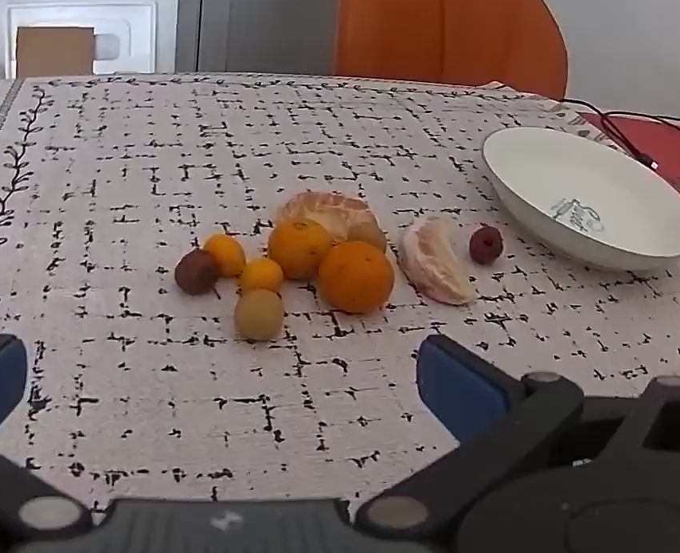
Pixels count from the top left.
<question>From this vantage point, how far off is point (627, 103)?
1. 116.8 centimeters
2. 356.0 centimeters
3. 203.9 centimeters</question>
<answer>1. 116.8 centimeters</answer>
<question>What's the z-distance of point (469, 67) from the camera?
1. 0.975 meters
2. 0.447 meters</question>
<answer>1. 0.975 meters</answer>
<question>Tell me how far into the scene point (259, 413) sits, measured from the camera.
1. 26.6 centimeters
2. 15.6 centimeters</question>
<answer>1. 26.6 centimeters</answer>
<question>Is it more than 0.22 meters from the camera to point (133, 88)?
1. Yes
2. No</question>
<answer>1. Yes</answer>
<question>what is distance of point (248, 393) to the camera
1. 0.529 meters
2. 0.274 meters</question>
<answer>2. 0.274 meters</answer>
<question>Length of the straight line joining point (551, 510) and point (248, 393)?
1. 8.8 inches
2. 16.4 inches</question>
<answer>1. 8.8 inches</answer>
